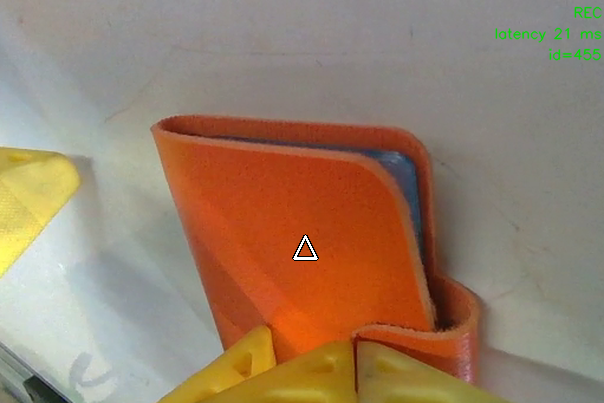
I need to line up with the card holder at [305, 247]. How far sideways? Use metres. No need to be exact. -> left 0.01
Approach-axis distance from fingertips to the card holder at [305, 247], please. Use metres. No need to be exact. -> 0.01
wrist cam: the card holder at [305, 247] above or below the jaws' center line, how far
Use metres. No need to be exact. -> up 0.02
